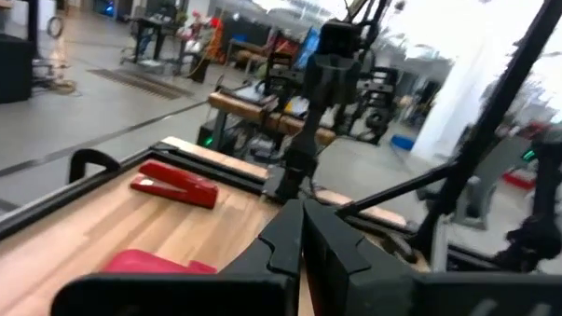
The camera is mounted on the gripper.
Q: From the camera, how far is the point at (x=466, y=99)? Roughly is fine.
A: Around 4.72 m
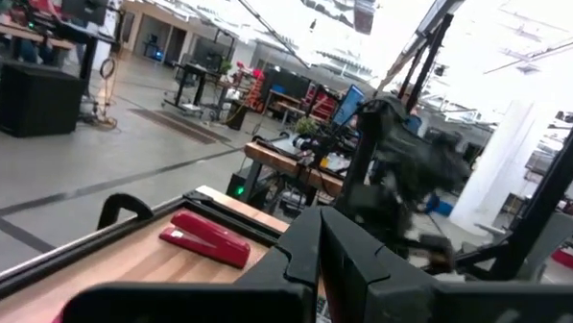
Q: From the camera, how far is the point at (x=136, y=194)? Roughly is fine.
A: Around 2.56 m
